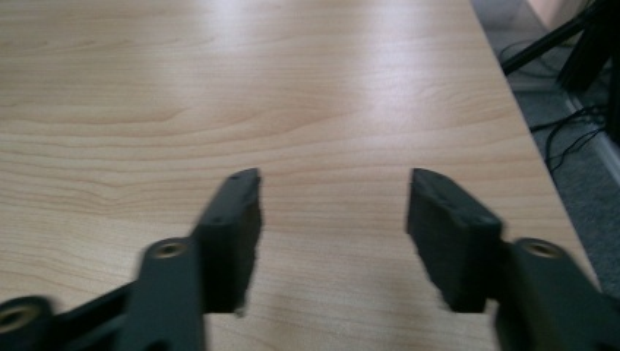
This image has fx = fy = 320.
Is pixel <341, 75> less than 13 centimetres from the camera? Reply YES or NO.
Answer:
NO
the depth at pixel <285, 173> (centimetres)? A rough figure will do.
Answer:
roughly 16 centimetres
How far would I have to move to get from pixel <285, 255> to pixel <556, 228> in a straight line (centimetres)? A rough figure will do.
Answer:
roughly 11 centimetres
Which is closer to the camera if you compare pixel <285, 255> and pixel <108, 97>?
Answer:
pixel <285, 255>
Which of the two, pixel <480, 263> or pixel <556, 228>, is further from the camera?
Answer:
pixel <556, 228>
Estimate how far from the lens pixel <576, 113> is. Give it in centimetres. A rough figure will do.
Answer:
roughly 121 centimetres
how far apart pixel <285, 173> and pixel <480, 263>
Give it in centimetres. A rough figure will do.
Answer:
roughly 11 centimetres
